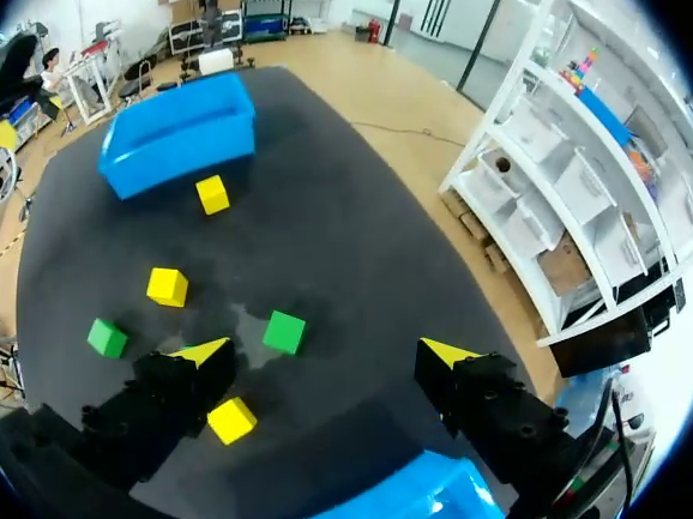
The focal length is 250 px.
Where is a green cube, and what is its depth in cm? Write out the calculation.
Pixel: (284, 330)
Edges: (266, 326), (301, 339)
Span in the image = √((301 - 266)² + (339 - 326)²) = 37 px
Actual span ≈ 3.1 cm
Distance = focal length · actual span / span in the image = 250 · 3.1 / 37 = 20.9 cm
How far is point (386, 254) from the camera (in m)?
0.285
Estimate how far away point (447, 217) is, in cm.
131.1
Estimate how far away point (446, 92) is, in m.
2.194
